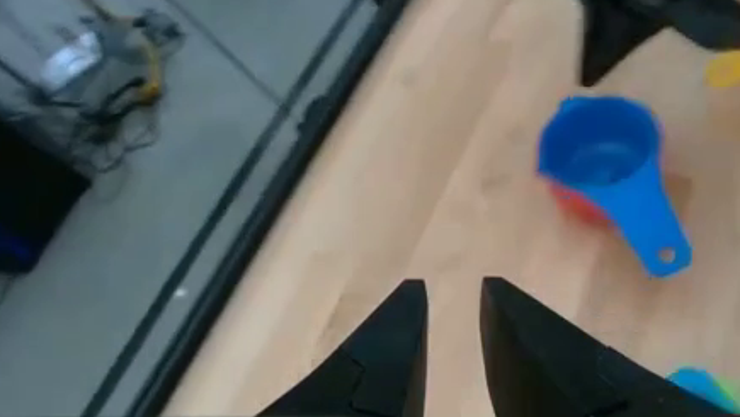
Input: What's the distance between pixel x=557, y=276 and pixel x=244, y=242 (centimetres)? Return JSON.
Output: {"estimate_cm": 29.1}
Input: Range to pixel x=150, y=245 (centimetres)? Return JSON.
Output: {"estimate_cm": 203.2}
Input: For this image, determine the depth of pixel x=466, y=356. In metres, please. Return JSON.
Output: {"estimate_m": 0.391}
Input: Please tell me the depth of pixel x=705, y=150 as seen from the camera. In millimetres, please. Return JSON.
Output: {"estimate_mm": 389}
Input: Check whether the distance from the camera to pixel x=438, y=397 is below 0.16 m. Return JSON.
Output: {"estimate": false}
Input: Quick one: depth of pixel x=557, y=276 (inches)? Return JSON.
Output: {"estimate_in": 15.4}
